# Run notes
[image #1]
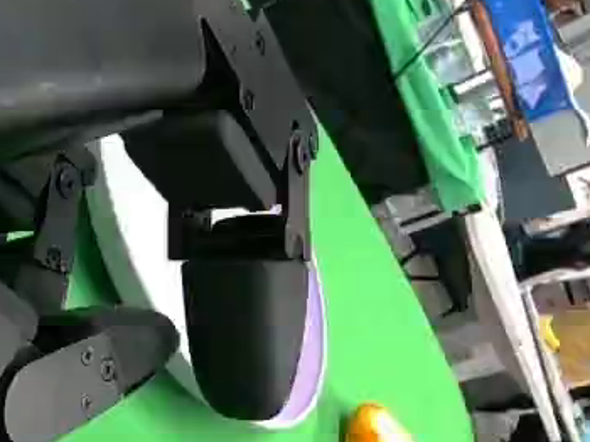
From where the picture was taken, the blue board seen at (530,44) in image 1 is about 108 cm away.
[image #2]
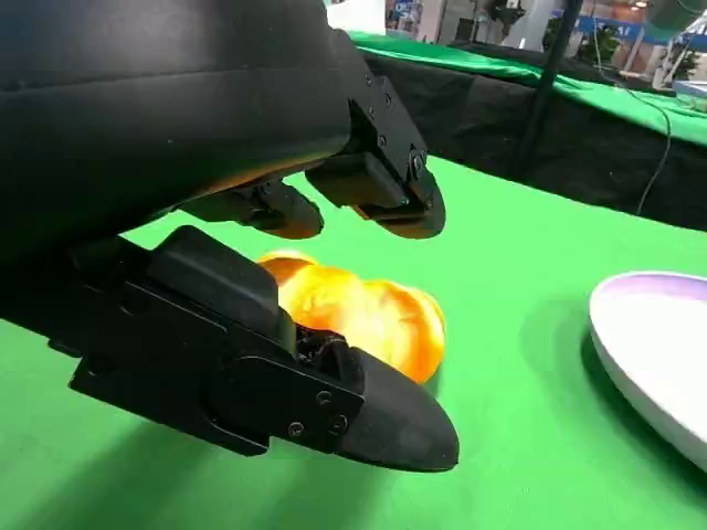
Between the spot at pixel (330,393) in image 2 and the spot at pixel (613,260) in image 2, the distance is 38 cm.
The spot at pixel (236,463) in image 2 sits 16 cm from the camera.
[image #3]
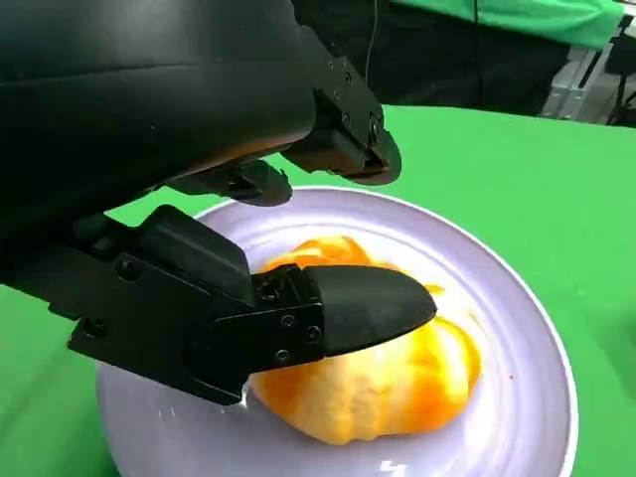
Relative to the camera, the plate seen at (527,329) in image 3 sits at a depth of 19 cm.
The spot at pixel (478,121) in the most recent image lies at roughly 44 cm from the camera.
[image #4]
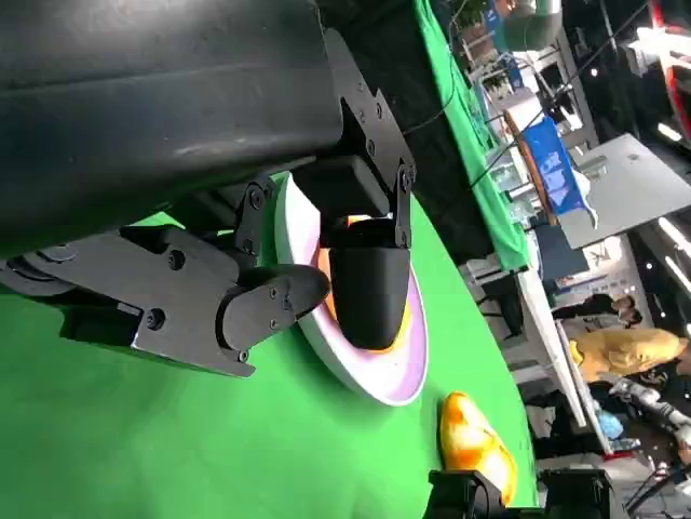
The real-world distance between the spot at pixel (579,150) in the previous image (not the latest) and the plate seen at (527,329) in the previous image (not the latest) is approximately 31 cm.
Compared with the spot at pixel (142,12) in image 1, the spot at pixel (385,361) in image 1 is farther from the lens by 50 cm.
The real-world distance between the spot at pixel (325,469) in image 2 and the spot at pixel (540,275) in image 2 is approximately 24 cm.
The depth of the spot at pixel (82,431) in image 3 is 15 cm.
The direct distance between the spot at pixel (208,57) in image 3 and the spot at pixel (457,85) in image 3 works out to 82 cm.
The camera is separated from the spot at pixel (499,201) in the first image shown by 180 cm.
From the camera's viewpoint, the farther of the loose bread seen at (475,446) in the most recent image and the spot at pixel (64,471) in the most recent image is the loose bread seen at (475,446) in the most recent image.
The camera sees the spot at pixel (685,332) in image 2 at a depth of 27 cm.
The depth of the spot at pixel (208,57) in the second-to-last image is 7 cm.
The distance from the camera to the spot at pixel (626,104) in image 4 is 536 cm.
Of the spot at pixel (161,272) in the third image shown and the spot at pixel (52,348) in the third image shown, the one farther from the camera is the spot at pixel (52,348) in the third image shown.
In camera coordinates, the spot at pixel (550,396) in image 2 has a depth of 21 cm.
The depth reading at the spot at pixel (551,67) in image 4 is 558 cm.
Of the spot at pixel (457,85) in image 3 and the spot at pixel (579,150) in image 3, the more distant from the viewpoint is the spot at pixel (457,85) in image 3.
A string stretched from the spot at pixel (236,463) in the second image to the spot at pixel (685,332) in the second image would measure 27 cm.
